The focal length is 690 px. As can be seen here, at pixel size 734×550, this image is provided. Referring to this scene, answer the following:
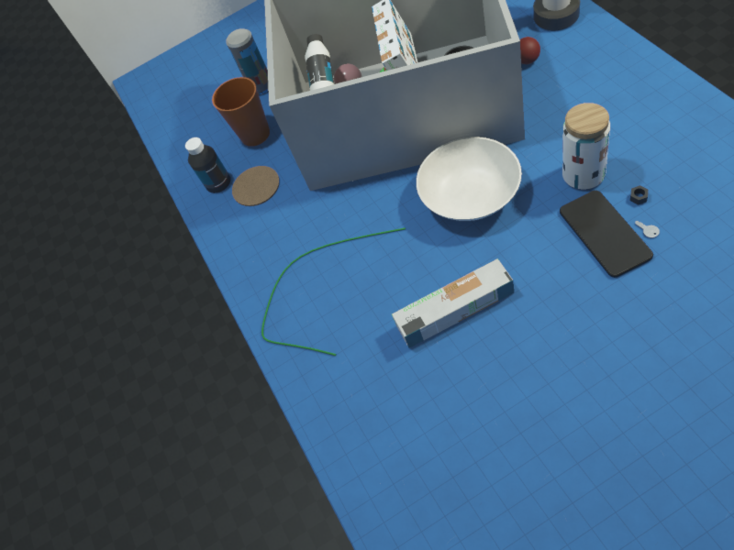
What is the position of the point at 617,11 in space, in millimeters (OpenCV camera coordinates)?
(938, -986, 2562)

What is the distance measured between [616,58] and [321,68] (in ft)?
1.79

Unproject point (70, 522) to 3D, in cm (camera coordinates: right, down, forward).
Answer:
(-86.2, 72.1, 199.1)

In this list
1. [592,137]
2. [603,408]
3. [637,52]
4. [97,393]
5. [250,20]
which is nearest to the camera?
[603,408]

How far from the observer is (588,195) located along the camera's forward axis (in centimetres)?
111.9

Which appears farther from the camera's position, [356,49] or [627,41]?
[356,49]

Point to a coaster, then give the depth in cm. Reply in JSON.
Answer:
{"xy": [255, 186], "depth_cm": 130.5}

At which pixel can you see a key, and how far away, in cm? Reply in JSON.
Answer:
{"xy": [649, 230], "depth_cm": 106.6}

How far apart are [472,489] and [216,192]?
73.9 cm

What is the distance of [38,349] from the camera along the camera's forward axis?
2352 mm

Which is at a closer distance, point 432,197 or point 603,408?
point 603,408

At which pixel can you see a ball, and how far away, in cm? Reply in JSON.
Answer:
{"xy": [529, 49], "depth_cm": 127.4}

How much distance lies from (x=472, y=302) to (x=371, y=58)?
620 millimetres

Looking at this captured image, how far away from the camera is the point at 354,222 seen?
121.1 centimetres

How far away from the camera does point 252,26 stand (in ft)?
5.17

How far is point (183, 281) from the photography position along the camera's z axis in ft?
7.75

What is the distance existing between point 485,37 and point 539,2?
4.74 inches

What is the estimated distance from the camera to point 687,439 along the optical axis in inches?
35.34

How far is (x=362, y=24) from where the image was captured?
52.10 inches

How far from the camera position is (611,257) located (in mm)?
1051

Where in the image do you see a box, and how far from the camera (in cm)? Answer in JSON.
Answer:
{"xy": [453, 302], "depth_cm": 103.6}
